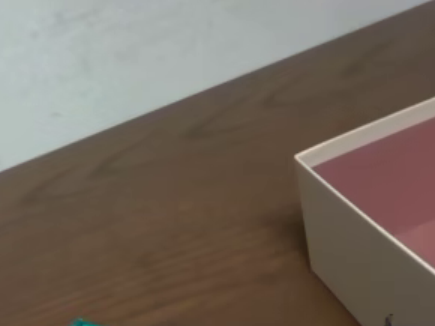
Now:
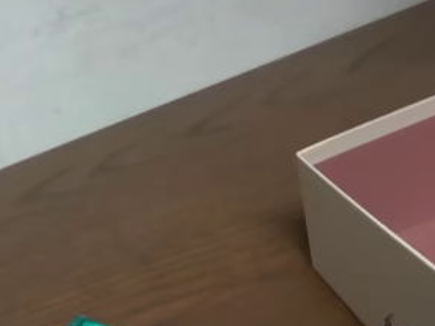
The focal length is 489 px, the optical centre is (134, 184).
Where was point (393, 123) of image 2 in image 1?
[391, 126]
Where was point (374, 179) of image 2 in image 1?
[372, 181]
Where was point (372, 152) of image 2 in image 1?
[370, 155]
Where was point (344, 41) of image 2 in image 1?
[342, 43]
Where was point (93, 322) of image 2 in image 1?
[92, 325]
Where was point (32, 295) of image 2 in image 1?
[31, 298]
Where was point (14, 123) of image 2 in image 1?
[13, 126]
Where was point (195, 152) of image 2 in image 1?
[194, 155]
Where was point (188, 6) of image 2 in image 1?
[187, 9]
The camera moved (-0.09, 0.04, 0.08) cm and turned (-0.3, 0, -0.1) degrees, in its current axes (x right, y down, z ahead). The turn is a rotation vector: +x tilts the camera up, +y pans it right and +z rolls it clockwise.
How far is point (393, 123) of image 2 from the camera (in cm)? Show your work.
Same point in image 1: (391, 126)
Lens distortion: small
With the camera's turn undone = (391, 126) rotated by (0.3, 0, 0.1) degrees = (391, 124)
Shift in x = 391 − 393 = -2 px, too small to triangulate
Estimated depth ≈ 28.9 cm
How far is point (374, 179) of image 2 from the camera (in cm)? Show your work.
Same point in image 1: (372, 181)
Lens distortion: small
With the camera's turn undone = (372, 181) rotated by (0.3, 0, 0.1) degrees = (372, 179)
Shift in x = 372 − 374 = -2 px, too small to triangulate
Estimated depth ≈ 30.3 cm
